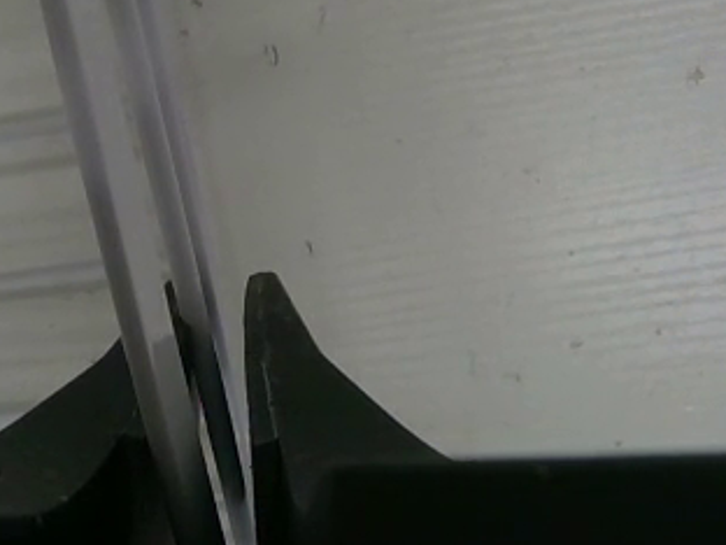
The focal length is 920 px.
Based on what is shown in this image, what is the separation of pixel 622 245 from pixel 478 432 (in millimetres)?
56

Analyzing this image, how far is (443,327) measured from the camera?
21.3 cm

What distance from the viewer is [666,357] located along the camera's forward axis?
0.216 meters

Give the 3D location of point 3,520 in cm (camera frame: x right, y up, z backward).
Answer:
(-1.6, -1.1, -4.1)

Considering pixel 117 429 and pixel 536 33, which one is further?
pixel 536 33

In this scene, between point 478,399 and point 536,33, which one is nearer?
point 536,33

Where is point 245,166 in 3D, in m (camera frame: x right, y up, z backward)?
(-0.025, 0.023, -0.196)

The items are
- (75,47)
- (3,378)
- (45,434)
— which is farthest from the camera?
(3,378)

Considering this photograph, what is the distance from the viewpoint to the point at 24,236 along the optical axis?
0.665 feet

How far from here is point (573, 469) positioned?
35 mm

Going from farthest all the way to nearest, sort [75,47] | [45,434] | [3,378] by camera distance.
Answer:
[3,378] > [75,47] > [45,434]

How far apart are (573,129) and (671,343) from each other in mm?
56

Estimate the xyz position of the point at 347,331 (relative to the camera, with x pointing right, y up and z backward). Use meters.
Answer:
(-0.004, -0.013, -0.213)

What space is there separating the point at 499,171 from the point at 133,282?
0.084m

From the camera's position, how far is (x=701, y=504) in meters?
0.035

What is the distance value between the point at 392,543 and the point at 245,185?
0.554 feet

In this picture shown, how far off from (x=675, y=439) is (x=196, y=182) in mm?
125

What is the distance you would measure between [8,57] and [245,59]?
51mm

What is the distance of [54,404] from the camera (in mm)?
92

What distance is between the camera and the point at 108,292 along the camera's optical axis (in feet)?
0.688

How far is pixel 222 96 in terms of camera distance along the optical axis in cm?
18.9

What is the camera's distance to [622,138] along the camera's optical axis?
0.635ft

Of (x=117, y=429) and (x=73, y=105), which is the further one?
(x=73, y=105)
